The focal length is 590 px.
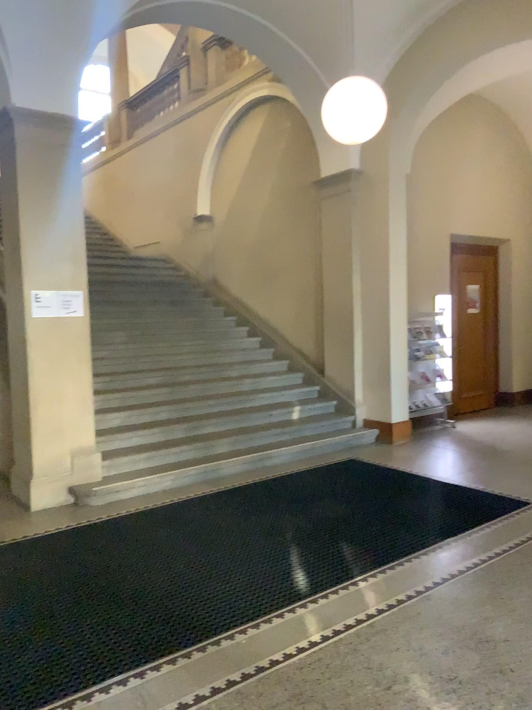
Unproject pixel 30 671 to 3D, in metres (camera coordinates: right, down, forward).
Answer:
(-1.03, 1.43, 2.60)

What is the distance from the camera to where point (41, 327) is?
4969 mm

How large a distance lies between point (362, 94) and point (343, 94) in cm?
15

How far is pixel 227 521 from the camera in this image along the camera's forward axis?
4473 millimetres

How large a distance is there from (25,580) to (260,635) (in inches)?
61.3

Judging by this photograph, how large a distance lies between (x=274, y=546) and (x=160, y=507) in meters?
1.29

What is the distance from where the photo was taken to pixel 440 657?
2.66 m

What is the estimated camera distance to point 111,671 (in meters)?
2.60

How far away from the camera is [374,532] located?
4.14 m

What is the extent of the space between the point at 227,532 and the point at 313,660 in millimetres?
1637

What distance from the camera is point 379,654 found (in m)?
2.70

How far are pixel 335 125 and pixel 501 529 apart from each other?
324 cm

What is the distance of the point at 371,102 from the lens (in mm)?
4566

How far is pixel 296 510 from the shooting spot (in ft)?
15.4

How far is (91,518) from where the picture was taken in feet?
15.1

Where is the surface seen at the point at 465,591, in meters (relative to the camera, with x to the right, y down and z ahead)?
(1.11, 1.35, 3.27)

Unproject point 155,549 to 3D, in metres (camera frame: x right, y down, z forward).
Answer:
(-0.74, 1.36, 3.96)
